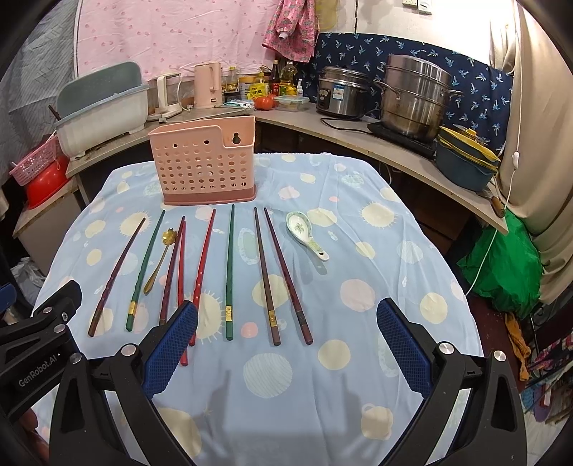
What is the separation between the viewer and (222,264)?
0.957ft

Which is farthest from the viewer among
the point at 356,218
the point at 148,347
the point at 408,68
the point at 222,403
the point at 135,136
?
the point at 135,136

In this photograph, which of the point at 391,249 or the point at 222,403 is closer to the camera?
the point at 222,403

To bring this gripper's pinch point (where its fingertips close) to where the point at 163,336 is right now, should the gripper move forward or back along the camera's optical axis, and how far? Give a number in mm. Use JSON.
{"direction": "back", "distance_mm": 54}

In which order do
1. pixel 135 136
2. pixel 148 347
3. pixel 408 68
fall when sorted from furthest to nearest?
pixel 135 136 > pixel 408 68 > pixel 148 347

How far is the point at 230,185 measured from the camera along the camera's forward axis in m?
0.379

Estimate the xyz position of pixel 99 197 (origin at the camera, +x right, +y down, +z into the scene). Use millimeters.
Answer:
(-462, -107, 391)

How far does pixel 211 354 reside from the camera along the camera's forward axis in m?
0.199

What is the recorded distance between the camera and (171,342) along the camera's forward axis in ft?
0.259

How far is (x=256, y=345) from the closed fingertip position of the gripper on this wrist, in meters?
0.115

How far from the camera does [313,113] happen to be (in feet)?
3.183

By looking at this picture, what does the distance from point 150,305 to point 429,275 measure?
15.27 inches

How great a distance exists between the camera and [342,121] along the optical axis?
35.74 inches

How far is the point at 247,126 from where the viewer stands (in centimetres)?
35.8

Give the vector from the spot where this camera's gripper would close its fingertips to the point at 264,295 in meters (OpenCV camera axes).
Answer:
(-0.030, 0.029, 0.131)

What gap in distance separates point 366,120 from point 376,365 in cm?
120.0

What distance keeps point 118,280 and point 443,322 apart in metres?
0.456

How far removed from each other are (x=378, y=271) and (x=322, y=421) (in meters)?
0.207

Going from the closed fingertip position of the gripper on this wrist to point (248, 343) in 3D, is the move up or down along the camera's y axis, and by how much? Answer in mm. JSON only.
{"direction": "down", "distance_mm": 71}

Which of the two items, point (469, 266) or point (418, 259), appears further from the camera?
point (469, 266)

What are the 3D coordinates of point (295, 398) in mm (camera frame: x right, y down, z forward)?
(7, 147, 171)

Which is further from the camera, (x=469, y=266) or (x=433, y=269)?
(x=469, y=266)

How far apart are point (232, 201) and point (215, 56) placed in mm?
1104

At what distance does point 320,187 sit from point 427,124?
58.2 cm

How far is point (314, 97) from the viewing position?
4.213ft

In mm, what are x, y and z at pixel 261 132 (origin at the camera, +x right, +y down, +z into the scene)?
(-135, -554, 1034)

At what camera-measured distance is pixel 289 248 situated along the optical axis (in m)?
0.318
